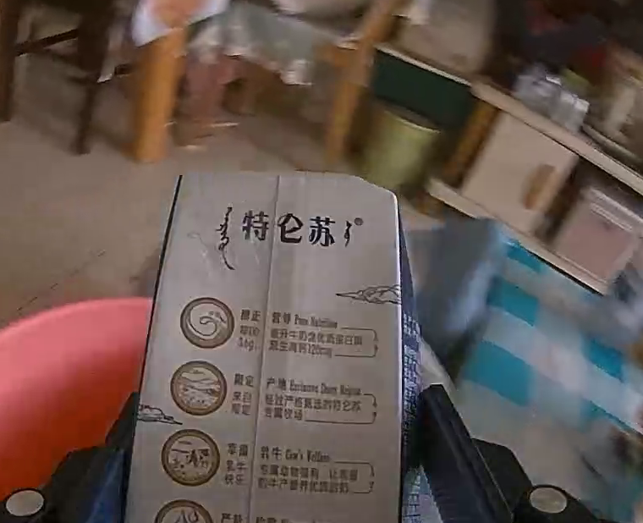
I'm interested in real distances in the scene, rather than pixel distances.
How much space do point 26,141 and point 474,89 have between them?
1.273 m

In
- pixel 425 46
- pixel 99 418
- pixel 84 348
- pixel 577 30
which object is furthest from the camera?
pixel 425 46

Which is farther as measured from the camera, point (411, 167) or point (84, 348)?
point (411, 167)

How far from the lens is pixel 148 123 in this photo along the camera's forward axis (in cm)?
126.4

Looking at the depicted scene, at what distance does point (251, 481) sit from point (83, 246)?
3.452ft

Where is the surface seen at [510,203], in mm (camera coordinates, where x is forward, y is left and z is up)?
(1458, -559, 171)

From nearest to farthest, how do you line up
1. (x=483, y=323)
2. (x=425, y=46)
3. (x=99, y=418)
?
(x=99, y=418), (x=483, y=323), (x=425, y=46)

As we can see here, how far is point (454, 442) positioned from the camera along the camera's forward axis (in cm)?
9.4

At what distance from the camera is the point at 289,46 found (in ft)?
4.286

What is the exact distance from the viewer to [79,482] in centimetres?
7.8

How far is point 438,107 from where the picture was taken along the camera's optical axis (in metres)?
1.499

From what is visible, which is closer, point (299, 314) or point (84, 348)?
point (299, 314)

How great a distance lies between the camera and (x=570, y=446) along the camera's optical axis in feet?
1.127

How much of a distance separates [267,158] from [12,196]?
76.9cm

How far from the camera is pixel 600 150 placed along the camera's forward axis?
1.300 m

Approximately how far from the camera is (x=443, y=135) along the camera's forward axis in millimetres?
1534

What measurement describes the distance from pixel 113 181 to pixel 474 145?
3.321 feet

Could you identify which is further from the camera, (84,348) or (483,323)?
(483,323)

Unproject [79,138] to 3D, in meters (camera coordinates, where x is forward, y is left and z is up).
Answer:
(1.247, 0.637, 0.330)

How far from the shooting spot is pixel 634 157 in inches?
51.43

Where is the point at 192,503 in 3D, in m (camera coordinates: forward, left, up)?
(0.088, 0.024, -0.046)

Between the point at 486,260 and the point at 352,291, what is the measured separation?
0.412m

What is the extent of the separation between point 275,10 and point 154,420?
137.7 centimetres
